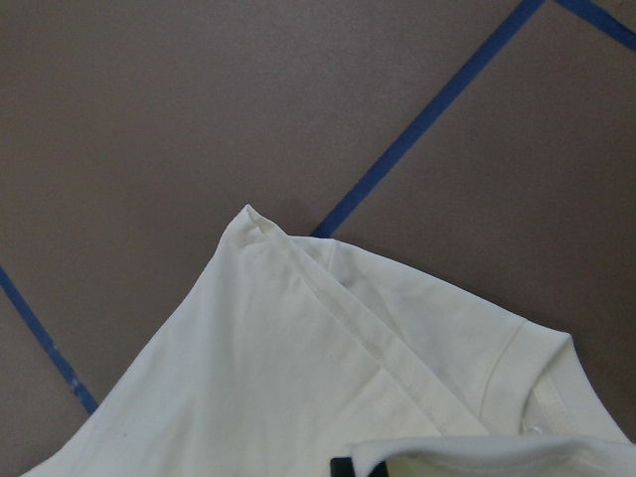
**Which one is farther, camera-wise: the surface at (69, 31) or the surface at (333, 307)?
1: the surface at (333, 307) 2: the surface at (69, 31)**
2

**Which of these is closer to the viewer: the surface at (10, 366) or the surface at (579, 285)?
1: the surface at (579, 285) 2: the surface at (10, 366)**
1

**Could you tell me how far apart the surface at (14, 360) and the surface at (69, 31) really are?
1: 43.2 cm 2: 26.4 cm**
2

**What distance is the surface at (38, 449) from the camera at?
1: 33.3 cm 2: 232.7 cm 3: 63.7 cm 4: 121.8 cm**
1

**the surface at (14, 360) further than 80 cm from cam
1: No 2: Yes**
1

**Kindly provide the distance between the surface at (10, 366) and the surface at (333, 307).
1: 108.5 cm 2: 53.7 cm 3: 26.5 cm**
3

